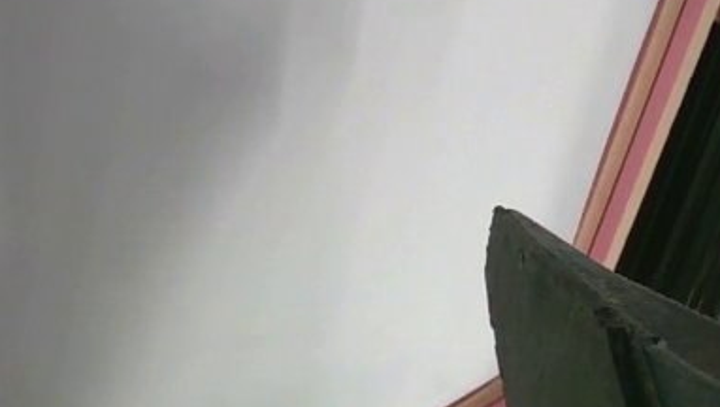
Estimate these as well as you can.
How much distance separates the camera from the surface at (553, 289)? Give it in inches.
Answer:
4.6 in.
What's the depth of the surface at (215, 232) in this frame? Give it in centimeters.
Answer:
19.3 cm.
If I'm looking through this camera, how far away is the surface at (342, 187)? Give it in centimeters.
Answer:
22.8 cm.
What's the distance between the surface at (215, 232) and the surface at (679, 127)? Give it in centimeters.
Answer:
27.2 cm.
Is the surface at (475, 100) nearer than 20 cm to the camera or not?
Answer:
No.
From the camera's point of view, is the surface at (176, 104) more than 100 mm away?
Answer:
Yes.
